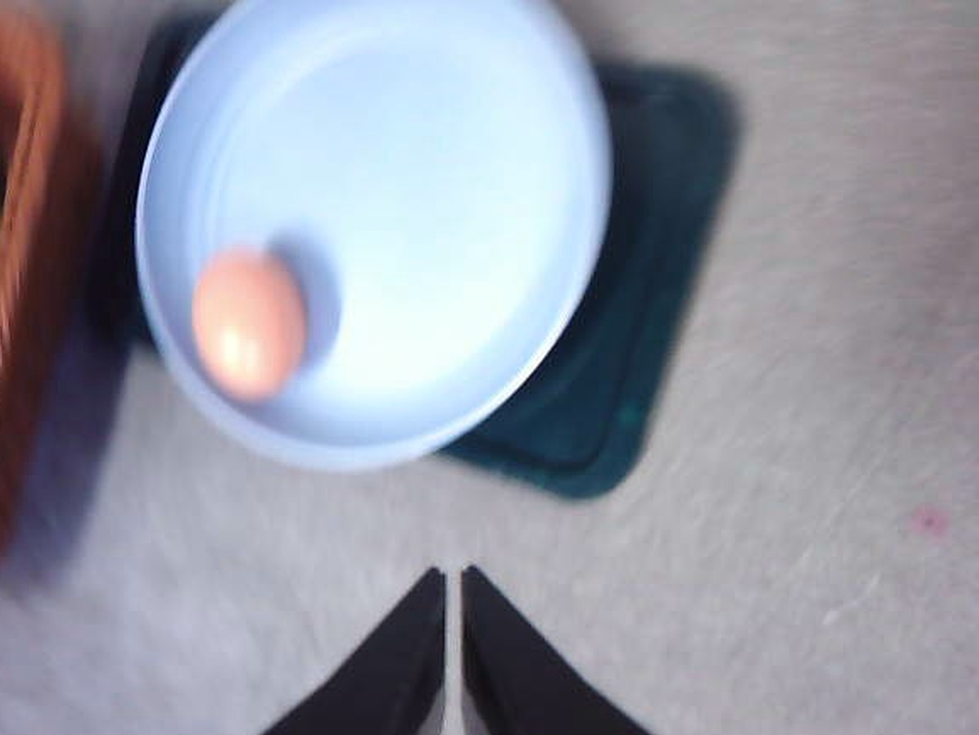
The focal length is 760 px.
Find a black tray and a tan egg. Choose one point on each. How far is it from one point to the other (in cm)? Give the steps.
Black tray: pixel (569, 432), depth ≈ 28.7 cm
Tan egg: pixel (250, 323), depth ≈ 29.3 cm
Offset in the image plane ≈ 12.8 cm
Depth offset = 29.3 − 28.7 = 0.6 cm
Total distance = √(offset in the image plane² + depth offset²) = √(12.8² + 0.6²) = 12.8 cm
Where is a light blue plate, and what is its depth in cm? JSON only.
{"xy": [411, 148], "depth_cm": 30.6}
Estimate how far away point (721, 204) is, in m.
0.273
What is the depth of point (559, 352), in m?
0.289
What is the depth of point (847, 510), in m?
0.258
